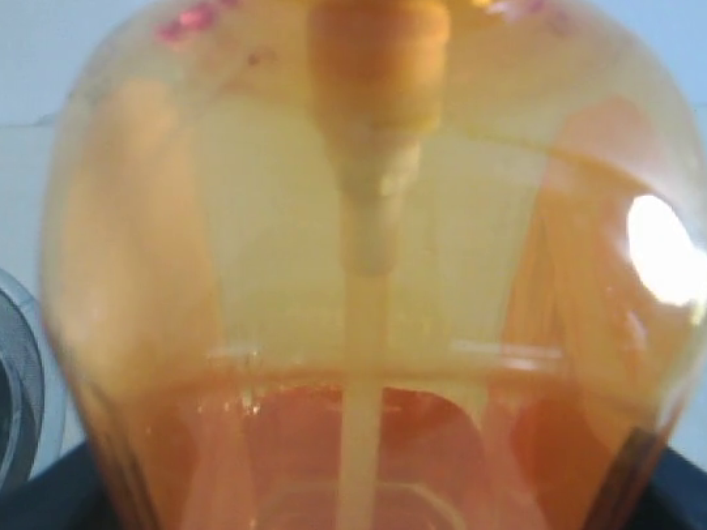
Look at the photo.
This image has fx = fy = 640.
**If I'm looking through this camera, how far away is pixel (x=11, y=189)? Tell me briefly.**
Around 401 mm.

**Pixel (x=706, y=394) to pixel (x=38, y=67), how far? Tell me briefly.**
440 mm

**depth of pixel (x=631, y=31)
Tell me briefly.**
About 450 mm from the camera.

